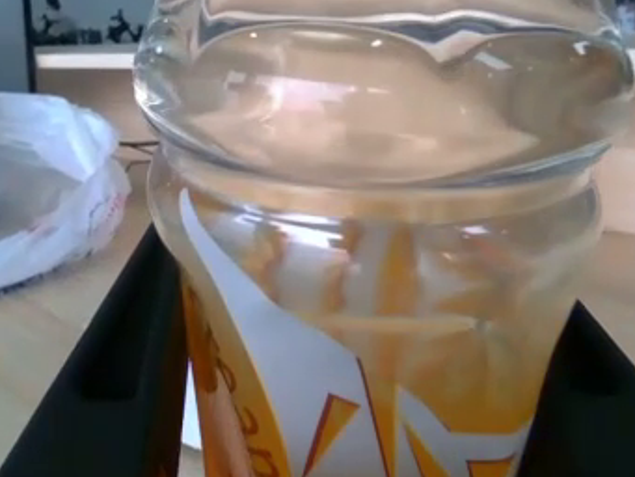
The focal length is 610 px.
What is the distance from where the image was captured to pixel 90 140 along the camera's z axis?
633 mm

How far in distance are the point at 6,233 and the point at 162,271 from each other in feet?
2.177

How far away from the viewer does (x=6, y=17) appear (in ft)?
2.741

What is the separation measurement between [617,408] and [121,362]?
0.068 m

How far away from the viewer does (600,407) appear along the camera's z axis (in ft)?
0.270

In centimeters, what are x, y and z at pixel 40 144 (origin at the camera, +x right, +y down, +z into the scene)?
(-31.8, -10.7, 67.5)

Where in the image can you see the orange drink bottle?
[380,258]

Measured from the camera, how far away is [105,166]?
0.601 metres

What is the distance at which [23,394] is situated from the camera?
40.4 cm

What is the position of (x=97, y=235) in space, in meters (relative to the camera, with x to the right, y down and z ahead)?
(-0.216, -0.002, 0.583)

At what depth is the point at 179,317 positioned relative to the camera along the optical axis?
95 millimetres

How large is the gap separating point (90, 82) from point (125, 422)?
0.955 m

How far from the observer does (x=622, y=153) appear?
0.546 metres

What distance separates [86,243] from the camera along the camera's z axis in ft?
1.882
